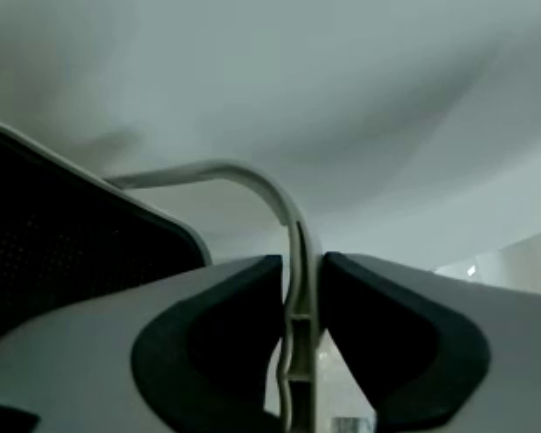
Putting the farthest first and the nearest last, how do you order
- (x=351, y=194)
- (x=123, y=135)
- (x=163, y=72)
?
(x=351, y=194) → (x=123, y=135) → (x=163, y=72)

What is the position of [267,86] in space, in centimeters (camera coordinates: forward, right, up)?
(16.7, -0.3, 8.9)

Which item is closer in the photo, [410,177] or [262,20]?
[262,20]

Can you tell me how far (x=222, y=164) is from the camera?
245 mm

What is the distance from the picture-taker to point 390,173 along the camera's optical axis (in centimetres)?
27.4

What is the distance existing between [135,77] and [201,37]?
6.1 cm

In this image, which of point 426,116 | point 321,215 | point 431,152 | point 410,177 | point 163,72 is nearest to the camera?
point 163,72

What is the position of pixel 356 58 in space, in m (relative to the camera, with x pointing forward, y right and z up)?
(0.143, 0.056, 0.101)

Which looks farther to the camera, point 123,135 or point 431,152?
point 431,152

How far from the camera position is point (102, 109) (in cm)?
18.6

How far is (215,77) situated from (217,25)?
39 millimetres

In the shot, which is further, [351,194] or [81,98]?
[351,194]

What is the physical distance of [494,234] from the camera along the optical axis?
54.9 centimetres

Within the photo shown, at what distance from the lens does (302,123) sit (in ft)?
0.658

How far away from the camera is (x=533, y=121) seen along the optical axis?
19.1 cm

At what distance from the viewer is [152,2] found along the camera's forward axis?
0.110 m

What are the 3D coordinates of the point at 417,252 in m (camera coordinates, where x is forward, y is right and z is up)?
(0.572, 0.336, -0.098)

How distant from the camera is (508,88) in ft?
0.507

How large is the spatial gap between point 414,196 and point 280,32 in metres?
0.288

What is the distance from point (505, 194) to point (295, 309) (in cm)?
45.4

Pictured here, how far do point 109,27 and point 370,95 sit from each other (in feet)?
0.614

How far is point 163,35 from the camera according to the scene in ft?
0.428

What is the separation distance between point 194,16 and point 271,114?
0.302 ft
